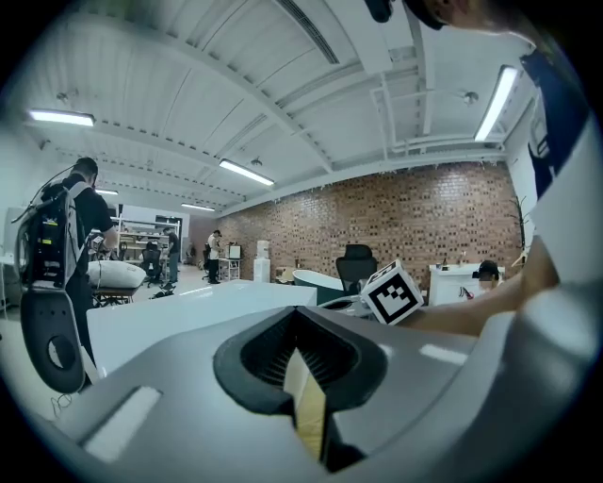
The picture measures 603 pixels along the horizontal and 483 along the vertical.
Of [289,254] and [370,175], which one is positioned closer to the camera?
[370,175]

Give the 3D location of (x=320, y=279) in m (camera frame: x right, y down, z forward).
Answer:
(0.393, 0.697, 2.367)

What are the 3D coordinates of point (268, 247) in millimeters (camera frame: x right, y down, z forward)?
(-728, 210, 3431)

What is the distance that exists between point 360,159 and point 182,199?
532.2 centimetres

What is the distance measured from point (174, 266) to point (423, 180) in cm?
612.0

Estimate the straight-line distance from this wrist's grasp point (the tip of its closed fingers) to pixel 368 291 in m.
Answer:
0.129

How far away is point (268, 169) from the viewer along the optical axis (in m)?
3.007

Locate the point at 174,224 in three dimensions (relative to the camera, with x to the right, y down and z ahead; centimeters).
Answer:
(-417.1, -50.9, 393.9)

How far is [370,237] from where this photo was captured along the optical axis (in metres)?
2.278

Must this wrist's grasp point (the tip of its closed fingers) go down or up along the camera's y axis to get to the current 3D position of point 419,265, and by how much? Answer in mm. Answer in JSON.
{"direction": "down", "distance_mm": 358}

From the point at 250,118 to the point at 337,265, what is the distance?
7.444ft

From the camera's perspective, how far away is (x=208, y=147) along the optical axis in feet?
6.836

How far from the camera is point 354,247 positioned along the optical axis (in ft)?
4.851

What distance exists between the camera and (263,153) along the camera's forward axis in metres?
2.437

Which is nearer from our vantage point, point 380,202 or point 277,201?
point 380,202

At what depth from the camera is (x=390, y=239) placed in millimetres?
2087

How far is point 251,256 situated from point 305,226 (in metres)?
2.010

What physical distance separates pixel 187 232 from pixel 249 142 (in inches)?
170.08

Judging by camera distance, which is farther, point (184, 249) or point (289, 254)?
point (184, 249)

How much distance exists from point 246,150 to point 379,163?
95.14 inches

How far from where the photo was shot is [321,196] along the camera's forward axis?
287.3 cm

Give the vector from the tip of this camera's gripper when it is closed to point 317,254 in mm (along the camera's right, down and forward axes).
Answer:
(381, 255, 2744)

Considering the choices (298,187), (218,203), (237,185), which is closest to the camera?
(298,187)

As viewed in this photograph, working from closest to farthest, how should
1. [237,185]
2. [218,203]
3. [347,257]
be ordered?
[347,257] < [237,185] < [218,203]

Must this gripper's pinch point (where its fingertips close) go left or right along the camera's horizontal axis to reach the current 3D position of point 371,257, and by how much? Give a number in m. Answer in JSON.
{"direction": "right", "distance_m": 0.829}

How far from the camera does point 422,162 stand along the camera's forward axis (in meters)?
1.708

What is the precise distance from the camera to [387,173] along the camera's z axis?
2130 mm
